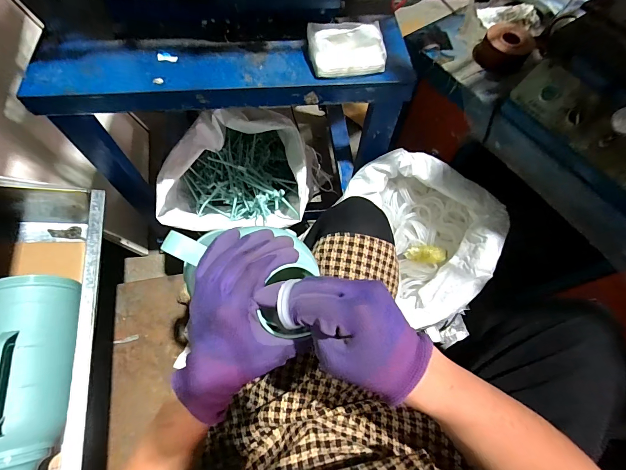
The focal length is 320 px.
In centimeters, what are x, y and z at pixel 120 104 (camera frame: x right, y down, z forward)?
(-32.7, -22.1, 54.6)

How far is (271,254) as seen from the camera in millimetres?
301

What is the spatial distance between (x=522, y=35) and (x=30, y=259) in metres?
1.217

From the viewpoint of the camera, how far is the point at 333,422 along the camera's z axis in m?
0.380

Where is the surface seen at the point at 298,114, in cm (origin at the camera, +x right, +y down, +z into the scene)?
(-6.3, -51.7, 137.9)

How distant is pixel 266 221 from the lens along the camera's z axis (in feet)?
2.515

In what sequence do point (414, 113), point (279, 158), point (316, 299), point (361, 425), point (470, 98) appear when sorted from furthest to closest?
point (279, 158) → point (414, 113) → point (470, 98) → point (361, 425) → point (316, 299)

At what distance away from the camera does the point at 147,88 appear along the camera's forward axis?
52.1cm

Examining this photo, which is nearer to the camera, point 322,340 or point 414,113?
point 322,340

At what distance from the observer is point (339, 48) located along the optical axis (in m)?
0.522

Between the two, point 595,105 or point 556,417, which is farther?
point 595,105

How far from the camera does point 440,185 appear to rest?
725mm

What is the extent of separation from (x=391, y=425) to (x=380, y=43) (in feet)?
1.869

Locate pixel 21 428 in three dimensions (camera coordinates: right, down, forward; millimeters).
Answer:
(-500, 331, 550)

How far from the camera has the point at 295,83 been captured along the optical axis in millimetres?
544

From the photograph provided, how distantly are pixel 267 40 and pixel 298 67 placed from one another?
0.086 meters

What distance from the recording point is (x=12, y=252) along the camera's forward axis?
756mm

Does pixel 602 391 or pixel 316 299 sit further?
pixel 602 391

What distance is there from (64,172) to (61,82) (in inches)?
18.01

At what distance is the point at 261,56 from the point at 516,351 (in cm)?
62.8

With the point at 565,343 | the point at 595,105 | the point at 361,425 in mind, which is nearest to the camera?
the point at 361,425

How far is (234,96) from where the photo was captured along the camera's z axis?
0.547 m

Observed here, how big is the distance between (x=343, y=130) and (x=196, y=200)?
1.826 feet
